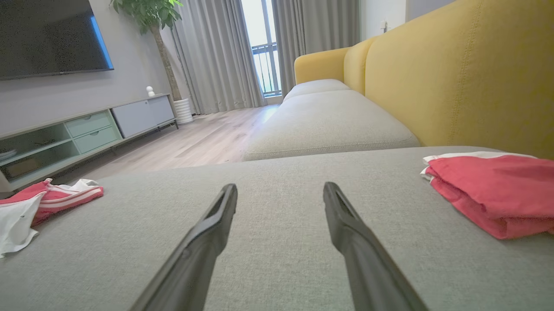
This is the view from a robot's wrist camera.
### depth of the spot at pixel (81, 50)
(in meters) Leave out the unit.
2.06

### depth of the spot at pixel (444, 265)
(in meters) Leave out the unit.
0.19

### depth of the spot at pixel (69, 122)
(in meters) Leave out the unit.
1.72

